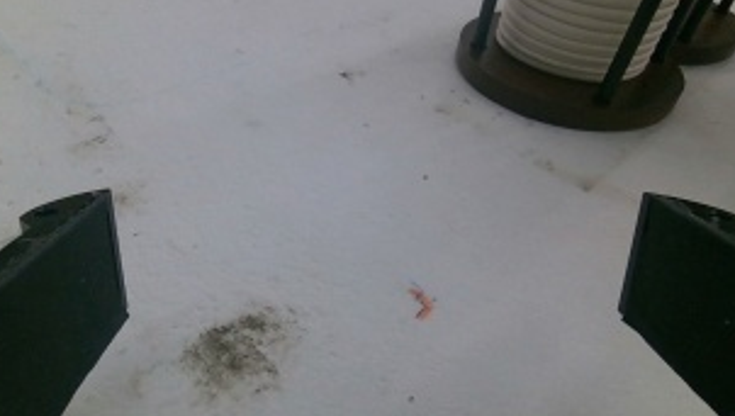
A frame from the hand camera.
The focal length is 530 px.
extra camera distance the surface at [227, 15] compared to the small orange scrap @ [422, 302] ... 144 mm
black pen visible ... nope
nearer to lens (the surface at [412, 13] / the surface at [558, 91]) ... the surface at [558, 91]
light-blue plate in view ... nope
